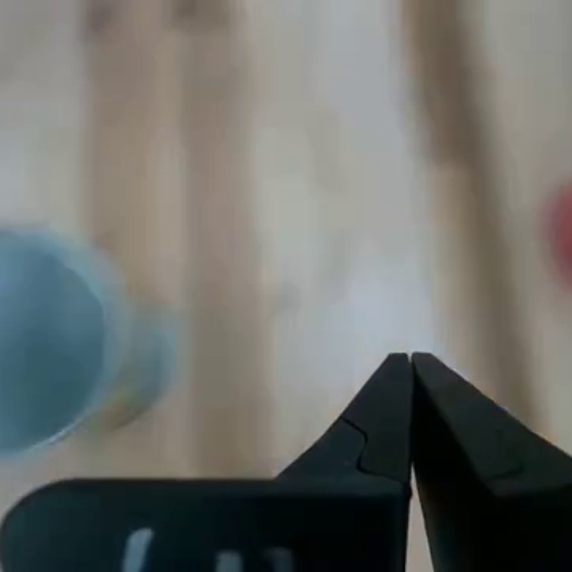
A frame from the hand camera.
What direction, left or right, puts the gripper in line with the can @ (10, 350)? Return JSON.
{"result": "left"}
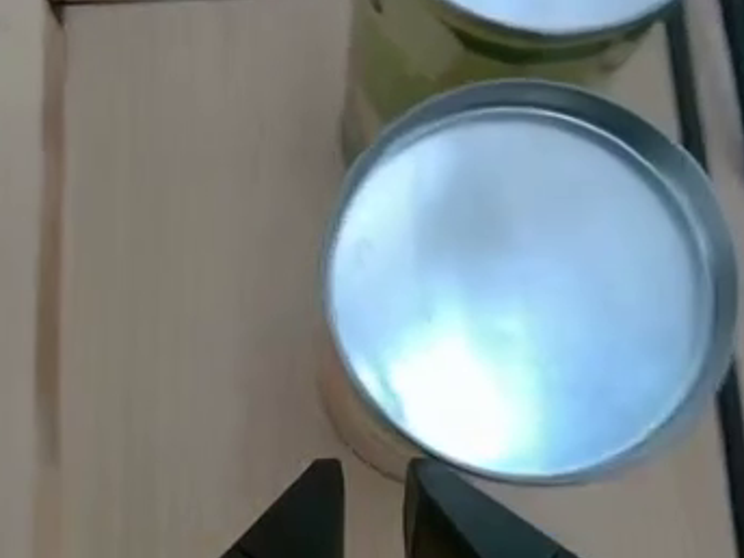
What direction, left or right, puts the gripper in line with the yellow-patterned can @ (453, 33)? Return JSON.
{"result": "right"}
